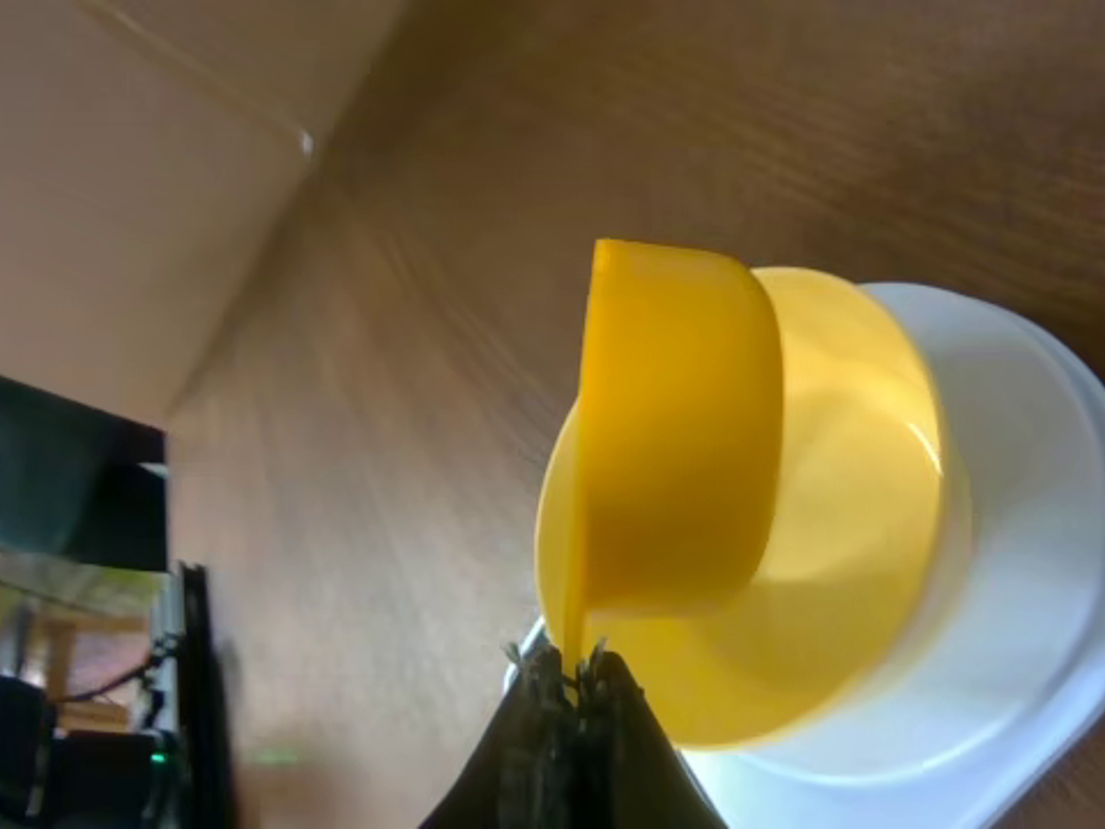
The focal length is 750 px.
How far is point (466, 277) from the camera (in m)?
0.496
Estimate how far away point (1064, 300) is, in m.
0.221
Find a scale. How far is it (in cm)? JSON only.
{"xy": [921, 758], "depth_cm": 17.3}
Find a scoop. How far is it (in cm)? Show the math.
Pixel: (680, 348)
Edge pixels: (664, 614), (694, 251)
Size in the image = √((694 - 664)² + (614 - 251)²) = 364 px
Real size ≈ 5.6 cm
Distance from the camera = focal length · real size / size in the image = 750 · 5.6 / 364 = 11.5 cm
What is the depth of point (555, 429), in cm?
37.0
